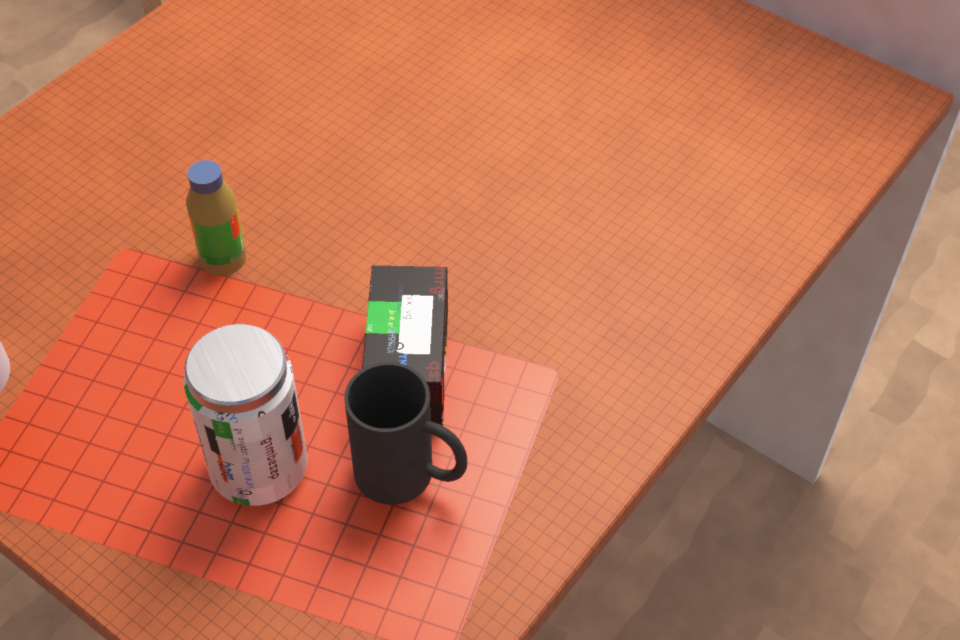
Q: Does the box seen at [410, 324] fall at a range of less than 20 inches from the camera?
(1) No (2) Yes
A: (1)
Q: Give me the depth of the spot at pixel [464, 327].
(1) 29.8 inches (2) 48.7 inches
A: (2)
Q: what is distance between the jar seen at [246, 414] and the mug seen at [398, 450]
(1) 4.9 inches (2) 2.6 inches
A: (1)
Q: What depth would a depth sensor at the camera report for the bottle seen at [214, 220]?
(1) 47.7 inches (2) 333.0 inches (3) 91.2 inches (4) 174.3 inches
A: (1)
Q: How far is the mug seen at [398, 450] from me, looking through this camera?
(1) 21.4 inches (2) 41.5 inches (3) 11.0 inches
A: (2)
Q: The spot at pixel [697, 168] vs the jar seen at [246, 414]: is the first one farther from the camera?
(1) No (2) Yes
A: (2)
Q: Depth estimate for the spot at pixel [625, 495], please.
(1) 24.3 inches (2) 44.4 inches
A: (2)
